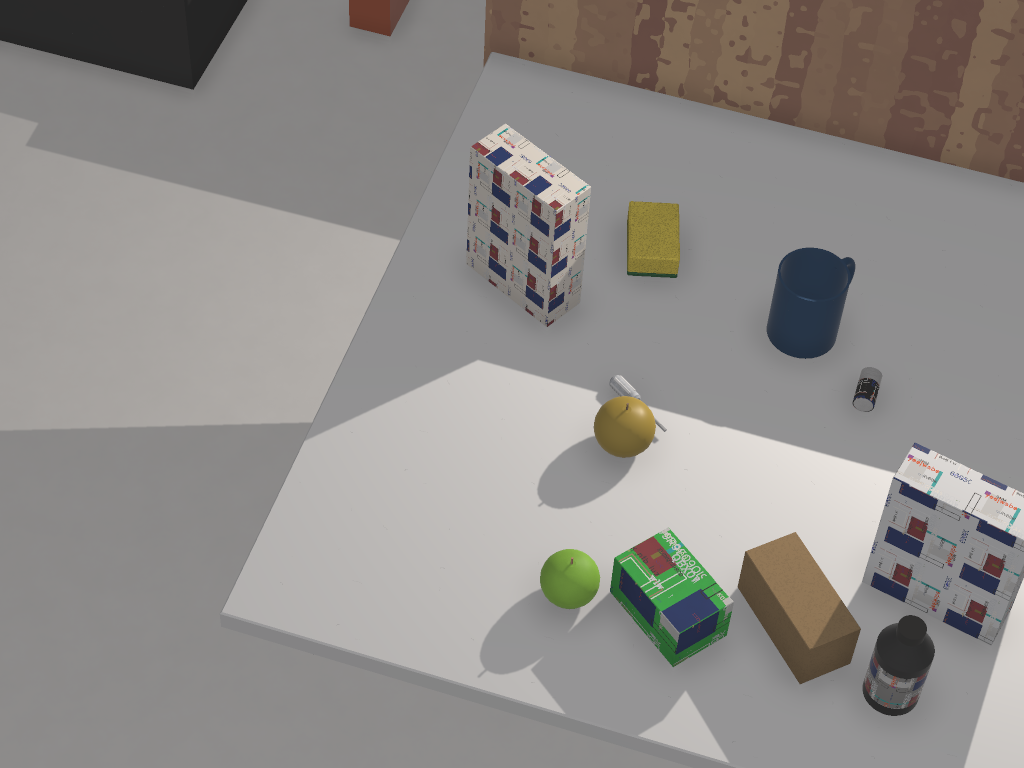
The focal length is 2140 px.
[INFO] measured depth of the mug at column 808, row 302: 2.52 m
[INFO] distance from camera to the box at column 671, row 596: 2.30 m
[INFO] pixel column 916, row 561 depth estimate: 2.32 m
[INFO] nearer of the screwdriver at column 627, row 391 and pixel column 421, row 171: the screwdriver at column 627, row 391
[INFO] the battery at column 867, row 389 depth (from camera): 2.54 m
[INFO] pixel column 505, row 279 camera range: 2.63 m
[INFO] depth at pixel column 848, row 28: 2.71 m
